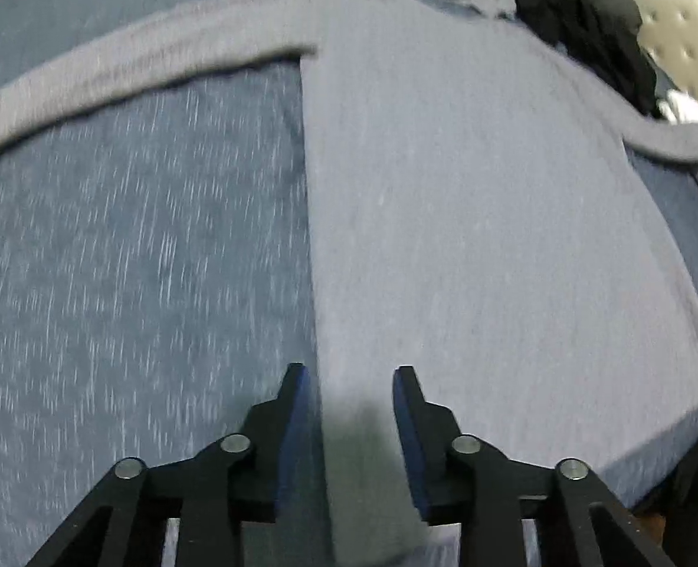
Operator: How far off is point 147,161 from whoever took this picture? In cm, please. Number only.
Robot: 23.1
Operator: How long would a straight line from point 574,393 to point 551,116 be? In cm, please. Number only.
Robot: 34.1
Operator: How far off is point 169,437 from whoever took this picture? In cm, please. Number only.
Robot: 16.9
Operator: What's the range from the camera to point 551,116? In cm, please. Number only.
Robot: 37.5
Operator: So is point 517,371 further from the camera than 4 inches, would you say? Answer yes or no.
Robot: yes
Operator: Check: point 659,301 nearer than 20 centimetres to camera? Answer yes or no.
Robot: no
